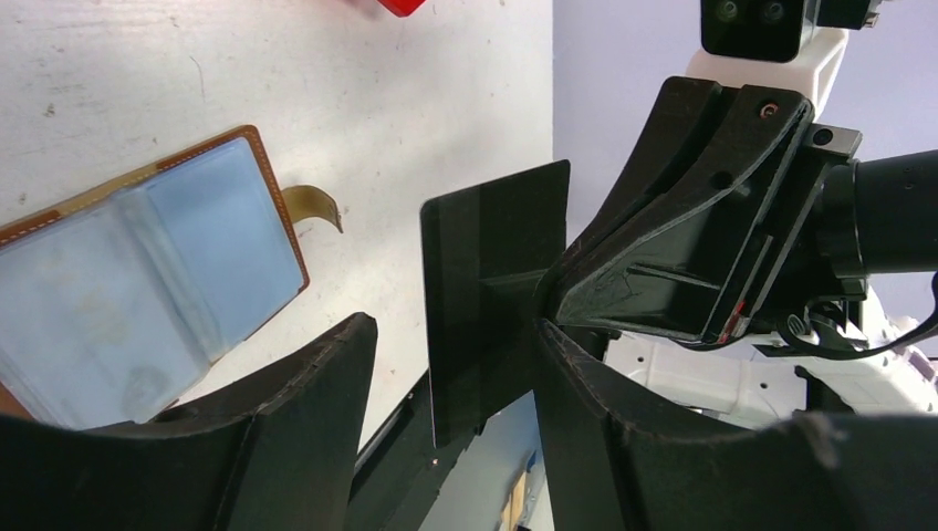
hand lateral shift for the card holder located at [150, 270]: 14 cm left
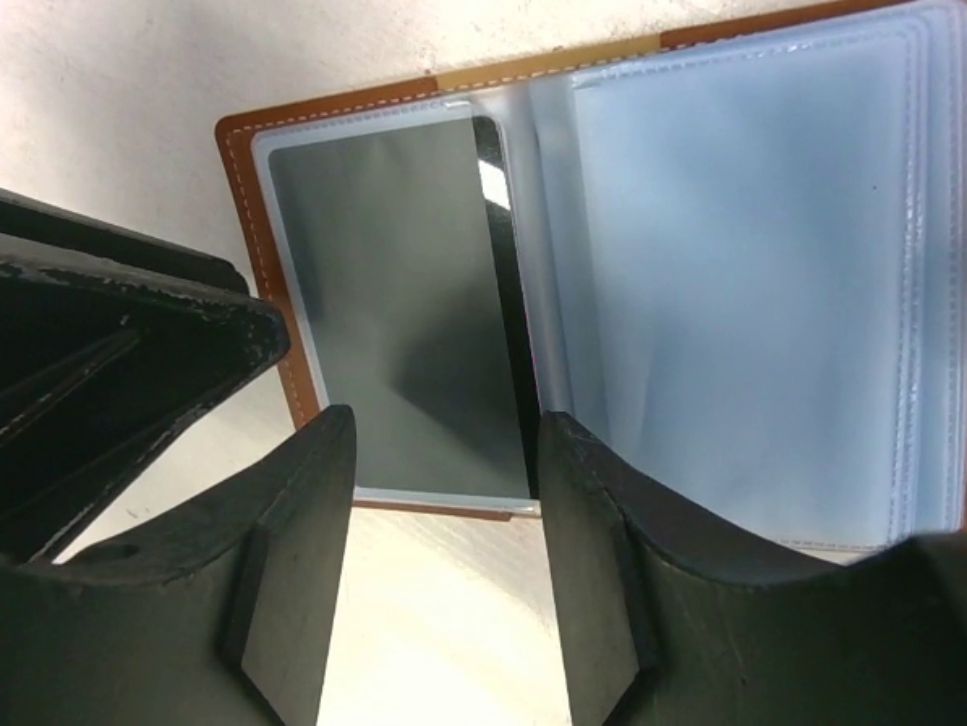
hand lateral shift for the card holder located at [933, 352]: 9 cm right
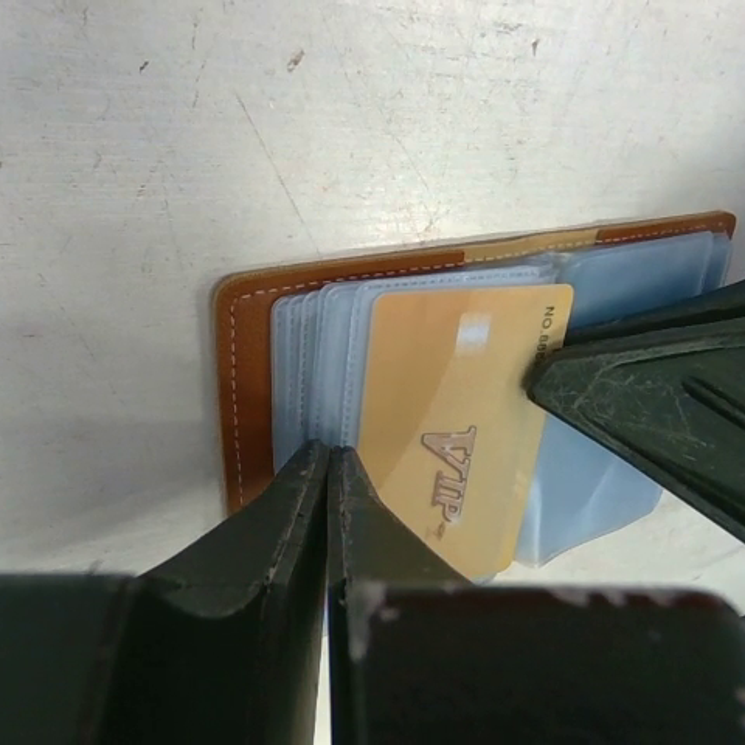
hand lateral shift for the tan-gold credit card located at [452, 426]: 3 cm right
